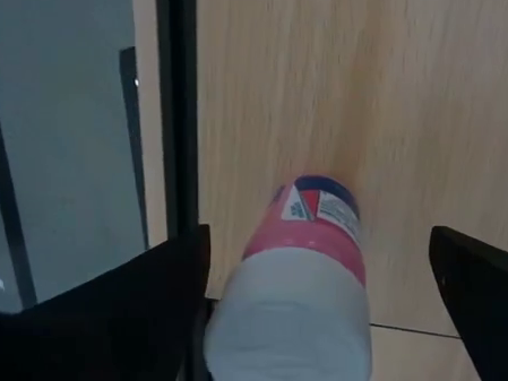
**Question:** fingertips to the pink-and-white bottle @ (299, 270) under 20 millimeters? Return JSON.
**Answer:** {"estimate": false}

